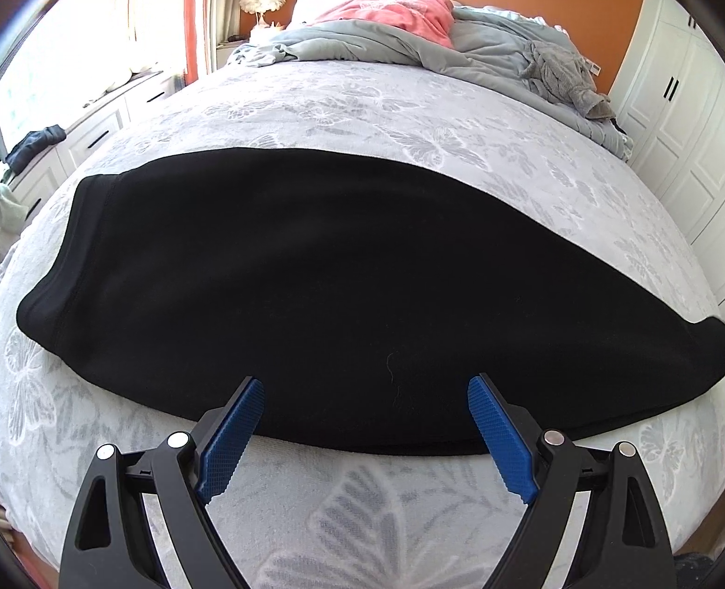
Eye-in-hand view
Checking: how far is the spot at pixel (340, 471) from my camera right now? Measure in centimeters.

13.0 centimeters.

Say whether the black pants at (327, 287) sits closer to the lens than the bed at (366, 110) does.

yep

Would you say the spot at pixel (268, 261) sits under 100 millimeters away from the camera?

nope

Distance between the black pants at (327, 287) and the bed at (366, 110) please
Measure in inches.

Looks like 14.3 inches.

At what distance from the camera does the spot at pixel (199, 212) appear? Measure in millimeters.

180 millimeters.

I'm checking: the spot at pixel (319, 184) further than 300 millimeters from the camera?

nope

